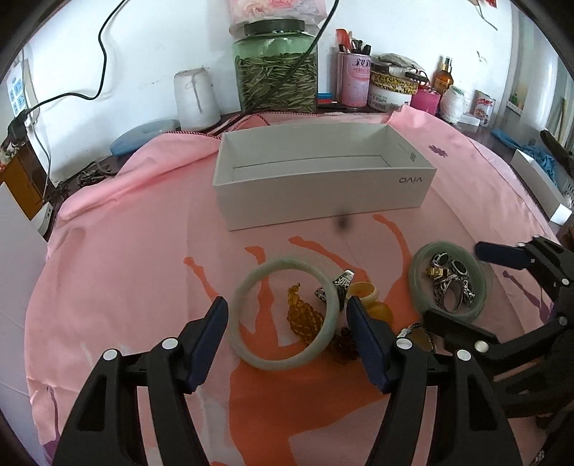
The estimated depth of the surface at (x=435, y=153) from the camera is 10 inches.
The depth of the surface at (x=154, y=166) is 8 inches.
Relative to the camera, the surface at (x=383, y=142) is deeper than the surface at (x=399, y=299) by 3 inches.
